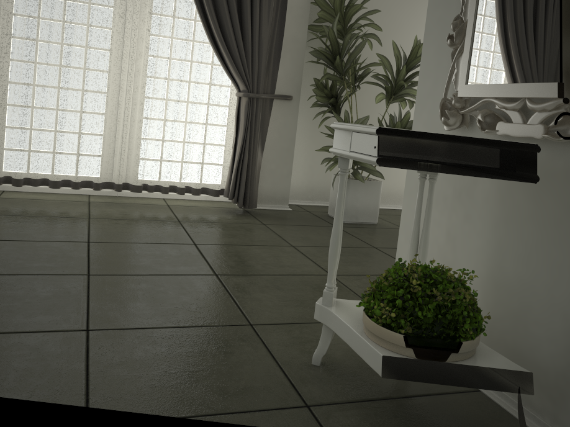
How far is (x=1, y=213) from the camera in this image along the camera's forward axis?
11.4 ft

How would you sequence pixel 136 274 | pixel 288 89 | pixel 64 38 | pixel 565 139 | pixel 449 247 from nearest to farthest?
pixel 565 139
pixel 449 247
pixel 136 274
pixel 64 38
pixel 288 89

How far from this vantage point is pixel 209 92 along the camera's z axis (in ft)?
13.9

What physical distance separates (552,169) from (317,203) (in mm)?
3621

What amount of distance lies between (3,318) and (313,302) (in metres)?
1.22

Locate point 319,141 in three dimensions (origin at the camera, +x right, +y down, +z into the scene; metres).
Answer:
(0.32, -0.67, 5.05)

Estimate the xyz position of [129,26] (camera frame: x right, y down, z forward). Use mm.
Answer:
(-1167, -1394, 4005)

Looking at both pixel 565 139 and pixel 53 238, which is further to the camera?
pixel 53 238

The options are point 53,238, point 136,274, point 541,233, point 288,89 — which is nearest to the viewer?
point 541,233

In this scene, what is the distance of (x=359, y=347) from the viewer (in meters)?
1.60

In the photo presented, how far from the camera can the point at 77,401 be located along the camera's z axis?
151 cm

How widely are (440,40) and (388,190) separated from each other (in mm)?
3367

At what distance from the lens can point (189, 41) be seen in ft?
13.7

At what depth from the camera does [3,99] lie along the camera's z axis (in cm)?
377

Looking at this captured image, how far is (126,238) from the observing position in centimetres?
322

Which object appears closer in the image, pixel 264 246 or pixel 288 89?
pixel 264 246

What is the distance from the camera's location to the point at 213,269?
2803mm

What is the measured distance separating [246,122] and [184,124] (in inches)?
20.3

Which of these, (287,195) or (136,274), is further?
(287,195)

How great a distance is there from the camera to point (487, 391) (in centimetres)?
180

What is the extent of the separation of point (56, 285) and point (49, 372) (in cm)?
77

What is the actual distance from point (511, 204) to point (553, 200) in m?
0.16

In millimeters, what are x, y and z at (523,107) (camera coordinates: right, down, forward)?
(745, -330, 1684)
